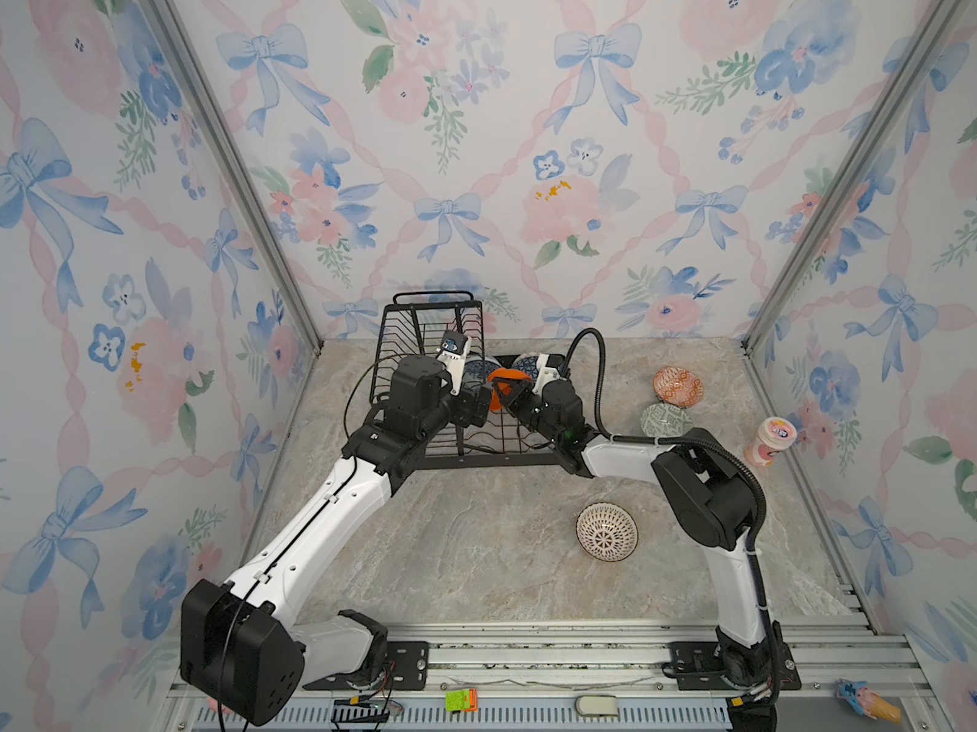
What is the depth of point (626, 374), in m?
1.163
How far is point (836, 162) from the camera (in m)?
0.891
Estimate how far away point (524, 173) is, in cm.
91.9
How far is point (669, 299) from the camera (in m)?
1.152
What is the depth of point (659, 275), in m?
1.099
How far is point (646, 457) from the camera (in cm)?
61.9
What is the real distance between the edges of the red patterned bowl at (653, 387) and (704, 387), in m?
0.115
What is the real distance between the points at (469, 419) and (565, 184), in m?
0.550
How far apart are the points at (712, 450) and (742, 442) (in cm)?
51.9
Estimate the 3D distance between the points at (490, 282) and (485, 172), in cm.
26.7
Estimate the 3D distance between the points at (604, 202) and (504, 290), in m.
0.314
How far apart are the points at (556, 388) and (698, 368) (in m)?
0.562
